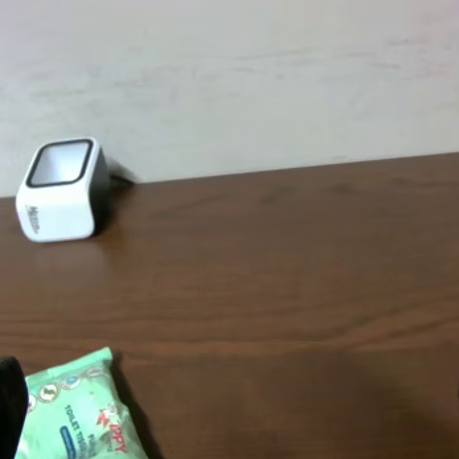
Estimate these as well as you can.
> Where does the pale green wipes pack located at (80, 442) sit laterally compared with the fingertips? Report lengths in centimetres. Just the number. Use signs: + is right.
-9.0
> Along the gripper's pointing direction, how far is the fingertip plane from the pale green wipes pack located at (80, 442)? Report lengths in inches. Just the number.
3.9
